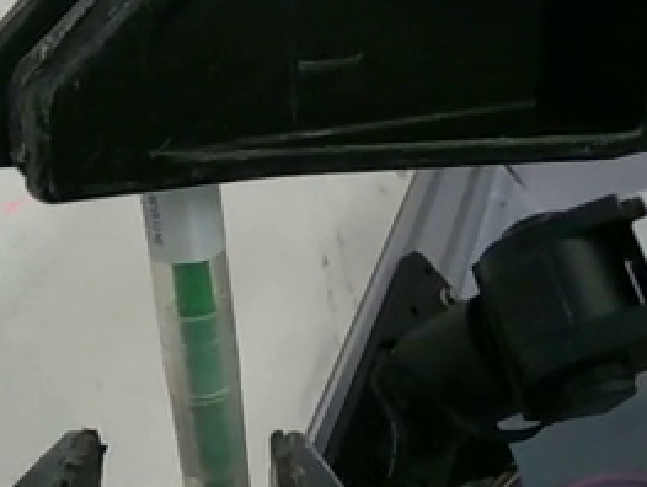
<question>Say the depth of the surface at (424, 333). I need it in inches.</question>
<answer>19.0in</answer>
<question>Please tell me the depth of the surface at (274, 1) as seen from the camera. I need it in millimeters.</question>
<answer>106mm</answer>
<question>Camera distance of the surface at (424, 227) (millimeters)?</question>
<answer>626mm</answer>
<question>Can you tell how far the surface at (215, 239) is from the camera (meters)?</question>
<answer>0.118m</answer>
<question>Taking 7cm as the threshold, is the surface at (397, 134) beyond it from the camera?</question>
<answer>yep</answer>
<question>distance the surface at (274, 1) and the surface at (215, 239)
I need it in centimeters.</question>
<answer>3.0cm</answer>
